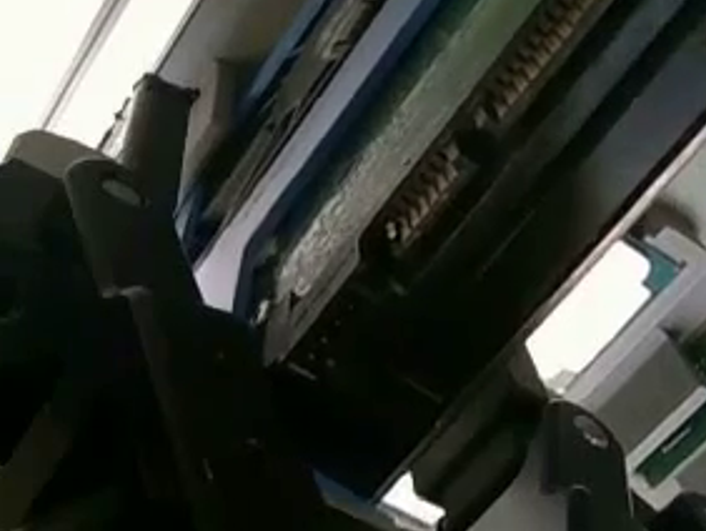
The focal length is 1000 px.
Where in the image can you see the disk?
(524, 8)

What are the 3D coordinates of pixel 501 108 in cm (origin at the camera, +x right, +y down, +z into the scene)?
(1.7, -1.8, 11.4)

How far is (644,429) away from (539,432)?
0.144 metres

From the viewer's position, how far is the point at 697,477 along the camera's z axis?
281 mm

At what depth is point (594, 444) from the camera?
0.410 ft

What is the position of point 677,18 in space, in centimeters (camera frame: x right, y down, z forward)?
(3.4, -2.6, 10.7)

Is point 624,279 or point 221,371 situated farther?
point 624,279

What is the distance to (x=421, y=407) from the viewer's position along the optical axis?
0.405 ft

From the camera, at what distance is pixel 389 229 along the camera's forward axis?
121 millimetres

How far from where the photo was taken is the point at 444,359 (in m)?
0.121

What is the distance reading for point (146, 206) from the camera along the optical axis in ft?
0.381

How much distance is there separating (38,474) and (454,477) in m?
0.055

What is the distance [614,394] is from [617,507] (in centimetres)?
16.5

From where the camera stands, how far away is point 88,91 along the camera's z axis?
23.7 cm

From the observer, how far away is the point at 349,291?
0.121m

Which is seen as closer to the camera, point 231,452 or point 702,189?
point 231,452

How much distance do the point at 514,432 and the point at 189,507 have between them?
0.063 m

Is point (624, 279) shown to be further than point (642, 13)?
Yes
